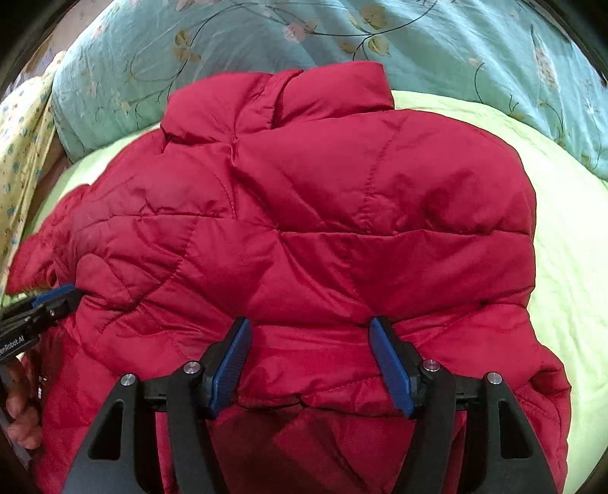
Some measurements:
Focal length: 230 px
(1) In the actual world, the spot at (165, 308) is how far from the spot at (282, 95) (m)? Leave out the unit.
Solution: 0.206
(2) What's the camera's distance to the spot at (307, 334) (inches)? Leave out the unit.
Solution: 4.4
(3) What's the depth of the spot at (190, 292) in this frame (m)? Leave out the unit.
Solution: 0.115
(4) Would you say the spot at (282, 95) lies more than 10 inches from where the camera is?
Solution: no
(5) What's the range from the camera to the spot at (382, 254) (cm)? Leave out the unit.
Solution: 10.4
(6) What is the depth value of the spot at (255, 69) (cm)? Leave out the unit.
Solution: 23.9
